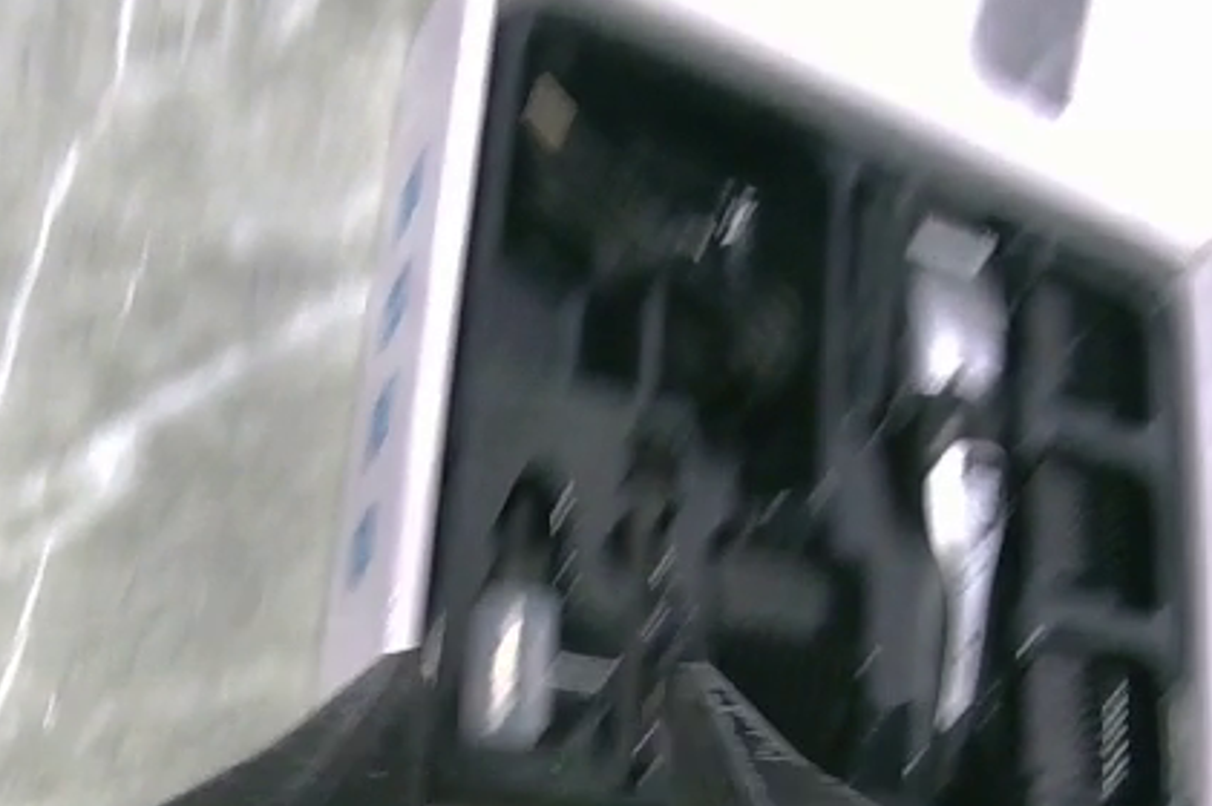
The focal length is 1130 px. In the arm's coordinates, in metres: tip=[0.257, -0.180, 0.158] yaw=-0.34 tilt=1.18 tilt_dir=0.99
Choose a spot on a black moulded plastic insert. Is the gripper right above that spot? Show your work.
Black moulded plastic insert: pixel (683, 292)
Where the gripper would land: (271, 739)
Gap right in the picture ≈ 0.090 m
Gap up in the picture ≈ 0.120 m
Picture right, in the arm's axes = (cos(yaw), sin(yaw)) = (cos(-0.34), sin(-0.34)) = (0.943, -0.333)
Picture up, in the arm's axes = (-sin(yaw), cos(yaw)) = (0.333, 0.943)
Move = gap right · picture right + gap up · picture up = 0.090 · (0.943, -0.333) + 0.120 · (0.333, 0.943) = (0.125, 0.083) m
New position = tip + move = (0.257, -0.180) + (0.125, 0.083) = (0.382, -0.097) m
Length of the move = √(0.125² + 0.083²) = 0.150 m
Lined up (within 0.02 m)? 0.150 ≥ 0.02, so no
